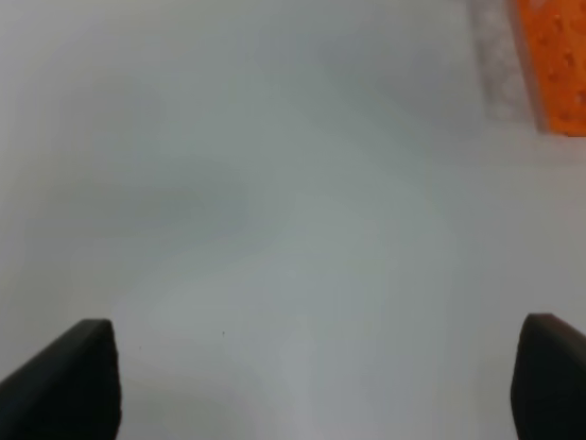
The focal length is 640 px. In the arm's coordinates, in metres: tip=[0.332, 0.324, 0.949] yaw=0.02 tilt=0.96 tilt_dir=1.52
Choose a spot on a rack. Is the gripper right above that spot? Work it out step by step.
Rack: at (583, 48)
Where the gripper would land: below the picture
Offset right in the picture ~ 0.198 m
Offset up in the picture ~ 0.268 m
Picture right, in the arm's axes = (cos(yaw), sin(yaw)) = (cos(0.02), sin(0.02)) = (1.000, 0.020)
Picture up, in the arm's axes = (-sin(yaw), cos(yaw)) = (-0.020, 1.000)
Move = offset right * picture right + offset up * picture up = 0.198 * (1.000, 0.020) + 0.268 * (-0.020, 1.000) = (0.193, 0.272) m
Goal = tip + move = (0.332, 0.324) + (0.193, 0.272) = (0.525, 0.596) m
Length of the move = sqrt(0.193**2 + 0.272**2) = 0.334 m
Lined up (within 0.02 m)? 0.334 >= 0.02, so no
